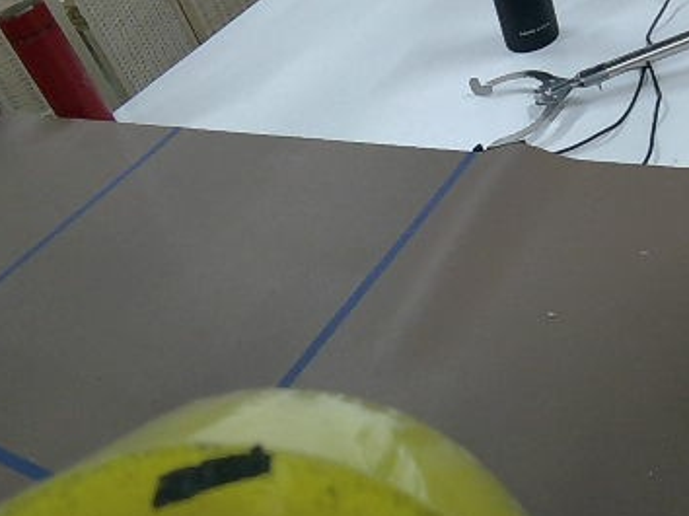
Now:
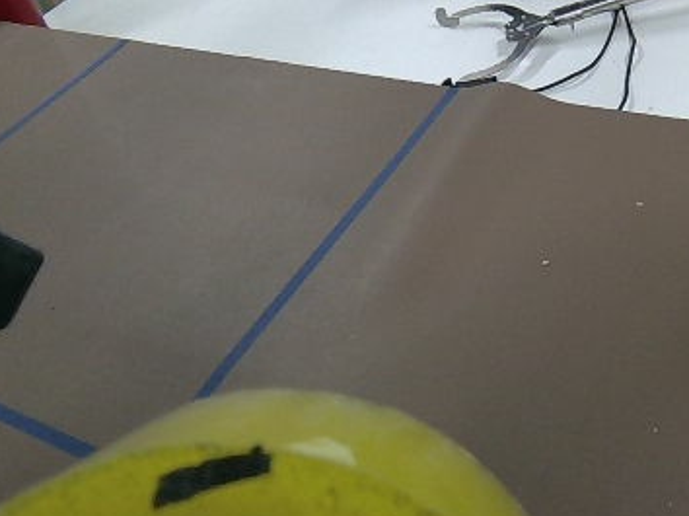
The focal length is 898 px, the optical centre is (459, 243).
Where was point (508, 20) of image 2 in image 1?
[538, 85]
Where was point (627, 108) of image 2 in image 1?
[651, 161]
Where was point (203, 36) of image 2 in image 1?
[256, 119]
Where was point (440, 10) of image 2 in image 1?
[474, 80]
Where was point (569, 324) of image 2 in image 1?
[572, 372]
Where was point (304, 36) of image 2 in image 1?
[348, 113]
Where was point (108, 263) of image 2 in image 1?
[150, 335]
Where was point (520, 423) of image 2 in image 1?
[520, 471]
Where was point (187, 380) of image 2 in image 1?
hidden
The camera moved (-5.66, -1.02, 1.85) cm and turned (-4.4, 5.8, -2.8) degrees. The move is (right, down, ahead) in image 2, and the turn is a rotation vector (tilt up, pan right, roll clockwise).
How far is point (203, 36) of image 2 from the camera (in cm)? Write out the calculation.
Match in image 1: (256, 119)
Lens distortion: small
Corrected for the turn = (256, 119) rotated by (4.4, -5.8, 2.8) degrees = (163, 31)
Shift in x = 163 - 203 = -40 px
Pixels from centre = 163 - 459 = -296 px
Depth = (focal length * move right - pixels from centre * move ahead) / shift = (898 * (-5.66) - (-296) * 1.85) / (-40) = (-5082.68 - (-547.6)) / (-40) = -4535.08 / (-40) = 113.4 cm
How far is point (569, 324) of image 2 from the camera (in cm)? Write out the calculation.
Match in image 1: (572, 372)
Lens distortion: small
Corrected for the turn = (572, 372) rotated by (4.4, -5.8, 2.8) degrees = (475, 305)
Shift in x = 475 - 569 = -94 px
Pixels from centre = 475 - 459 = 16 px
Depth = (focal length * move right - pixels from centre * move ahead) / shift = (898 * (-5.66) - 16 * 1.85) / (-94) = (-5082.68 - 29.6) / (-94) = -5112.28 / (-94) = 54.4 cm
